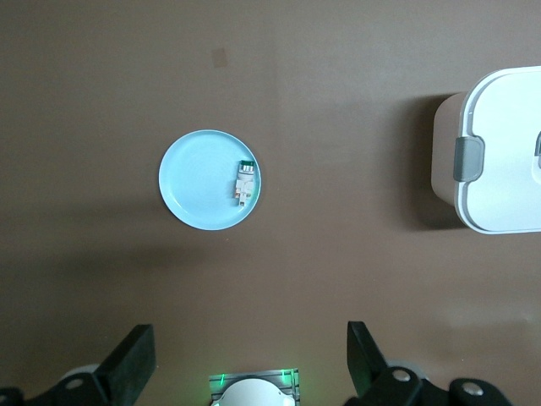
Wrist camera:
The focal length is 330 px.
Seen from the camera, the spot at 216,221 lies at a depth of 0.623m.
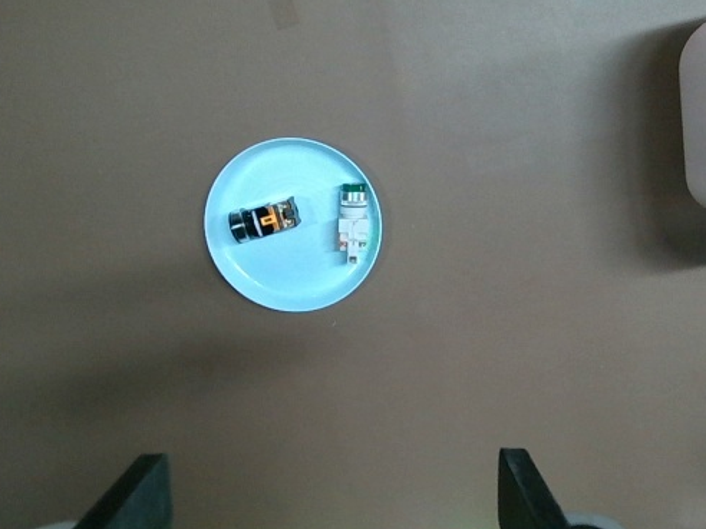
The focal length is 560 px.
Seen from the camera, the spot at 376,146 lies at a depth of 0.574m.
